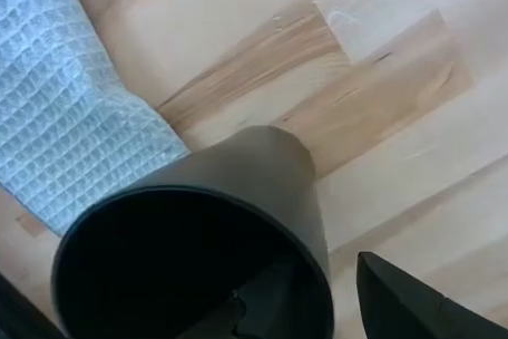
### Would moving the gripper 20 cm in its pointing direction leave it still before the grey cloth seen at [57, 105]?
no

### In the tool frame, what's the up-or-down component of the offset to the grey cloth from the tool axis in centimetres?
up by 4.0

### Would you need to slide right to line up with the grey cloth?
no

